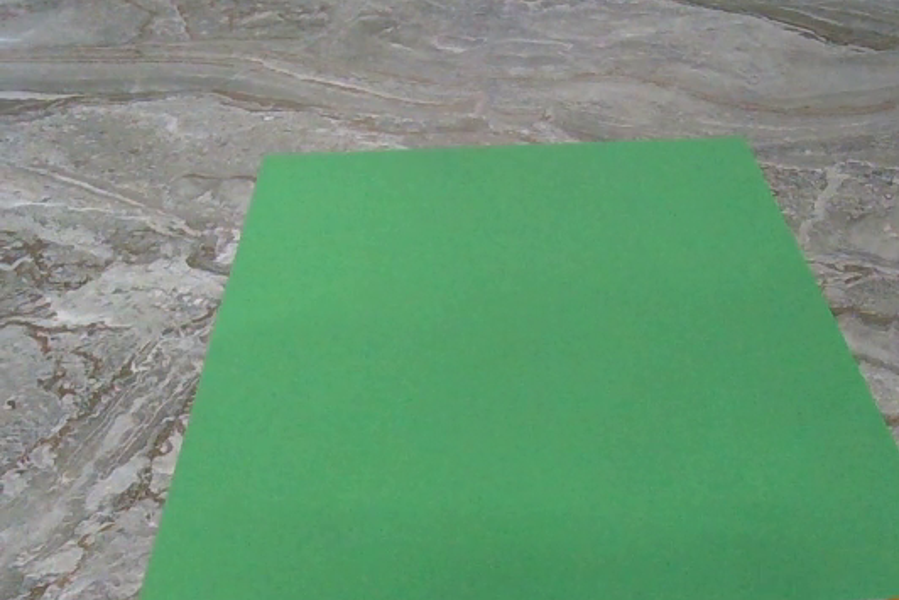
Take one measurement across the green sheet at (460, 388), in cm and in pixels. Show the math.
Real size: about 19.5 cm
Edge pixels: (193, 412), (848, 354)
Size in pixels = sqrt((848 - 193)^2 + (412 - 354)^2) = 658 px
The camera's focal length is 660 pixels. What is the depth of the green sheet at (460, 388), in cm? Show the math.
Depth = focal length * real size / size in pixels = 660 * 19.5 / 658 = 19.6 cm
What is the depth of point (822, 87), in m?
0.30
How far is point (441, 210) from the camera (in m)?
0.24
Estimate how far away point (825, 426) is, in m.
0.19
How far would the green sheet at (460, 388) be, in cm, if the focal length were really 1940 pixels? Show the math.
Depth = focal length * real size / size in pixels = 1940 * 19.5 / 658 = 57.5 cm
